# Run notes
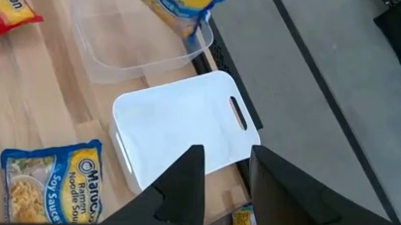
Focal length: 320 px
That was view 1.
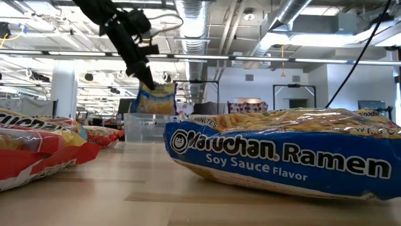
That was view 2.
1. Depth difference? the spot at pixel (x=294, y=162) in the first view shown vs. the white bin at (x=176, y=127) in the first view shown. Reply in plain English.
Along the optical axis, the spot at pixel (x=294, y=162) in the first view shown is offset behind the white bin at (x=176, y=127) in the first view shown by 1.10 meters.
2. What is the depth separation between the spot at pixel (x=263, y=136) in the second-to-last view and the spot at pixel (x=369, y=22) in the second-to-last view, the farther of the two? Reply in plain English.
Taking the spot at pixel (x=263, y=136) in the second-to-last view as the reference, the spot at pixel (x=369, y=22) in the second-to-last view is farther away by 0.74 meters.
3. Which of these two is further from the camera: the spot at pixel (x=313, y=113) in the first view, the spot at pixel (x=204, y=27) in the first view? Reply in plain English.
Comparing the spot at pixel (x=204, y=27) in the first view and the spot at pixel (x=313, y=113) in the first view, the more distant object is the spot at pixel (x=313, y=113) in the first view.
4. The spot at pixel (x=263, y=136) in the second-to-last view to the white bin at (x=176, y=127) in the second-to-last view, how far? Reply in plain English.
The actual distance between the spot at pixel (x=263, y=136) in the second-to-last view and the white bin at (x=176, y=127) in the second-to-last view is close to 1.13 meters.
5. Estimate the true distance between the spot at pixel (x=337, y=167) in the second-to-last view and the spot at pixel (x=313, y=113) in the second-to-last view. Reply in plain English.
The distance separating the spot at pixel (x=337, y=167) in the second-to-last view and the spot at pixel (x=313, y=113) in the second-to-last view is roughly 0.31 meters.
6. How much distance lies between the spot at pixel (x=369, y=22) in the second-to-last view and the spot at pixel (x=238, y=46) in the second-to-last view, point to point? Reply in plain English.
The 3D distance between the spot at pixel (x=369, y=22) in the second-to-last view and the spot at pixel (x=238, y=46) in the second-to-last view comes to 1.24 meters.
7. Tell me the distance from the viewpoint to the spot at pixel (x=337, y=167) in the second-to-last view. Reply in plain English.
The spot at pixel (x=337, y=167) in the second-to-last view is at a depth of 1.72 meters.
